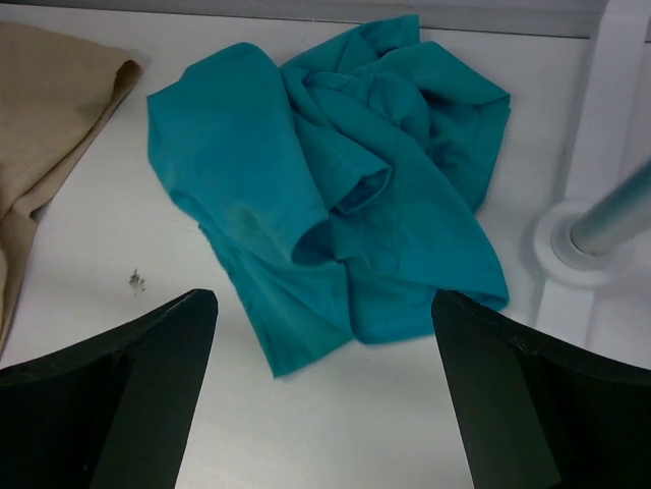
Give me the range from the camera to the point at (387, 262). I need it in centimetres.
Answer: 26.6 centimetres
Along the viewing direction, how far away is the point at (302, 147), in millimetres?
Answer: 249 millimetres
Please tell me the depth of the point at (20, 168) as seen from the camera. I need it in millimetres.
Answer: 372 millimetres
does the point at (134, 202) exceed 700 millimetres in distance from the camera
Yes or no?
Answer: no
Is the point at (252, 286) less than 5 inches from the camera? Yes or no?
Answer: no
